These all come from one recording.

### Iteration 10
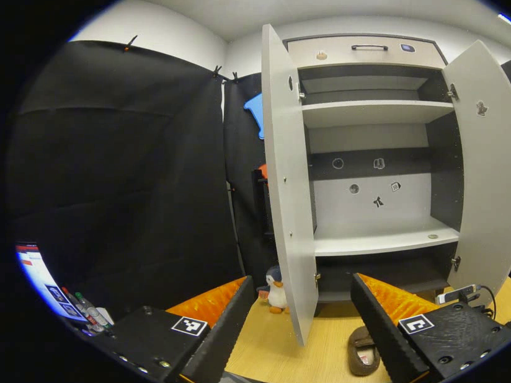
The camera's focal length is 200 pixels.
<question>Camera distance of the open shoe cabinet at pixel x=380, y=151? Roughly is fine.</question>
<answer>The camera is 59 centimeters from the open shoe cabinet at pixel x=380, y=151.</answer>
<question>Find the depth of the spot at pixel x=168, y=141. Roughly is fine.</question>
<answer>83 centimeters.</answer>

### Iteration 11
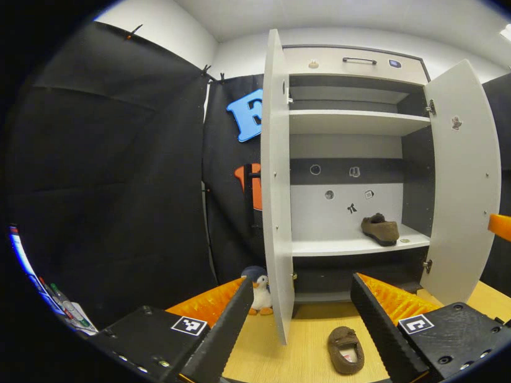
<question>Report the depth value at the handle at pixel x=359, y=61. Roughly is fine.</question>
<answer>It's 44 centimeters away.</answer>
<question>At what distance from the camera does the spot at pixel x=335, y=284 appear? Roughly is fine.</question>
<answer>Maybe 54 centimeters.</answer>
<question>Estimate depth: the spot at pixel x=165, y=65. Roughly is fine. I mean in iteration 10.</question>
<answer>Roughly 71 centimeters.</answer>
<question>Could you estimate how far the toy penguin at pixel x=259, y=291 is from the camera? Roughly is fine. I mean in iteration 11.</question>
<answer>Somewhere near 64 centimeters.</answer>
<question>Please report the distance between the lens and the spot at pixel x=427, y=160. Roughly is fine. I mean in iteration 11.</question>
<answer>About 45 centimeters.</answer>
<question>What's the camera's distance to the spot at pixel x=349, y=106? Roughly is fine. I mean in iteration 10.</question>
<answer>Roughly 41 centimeters from the viewpoint.</answer>
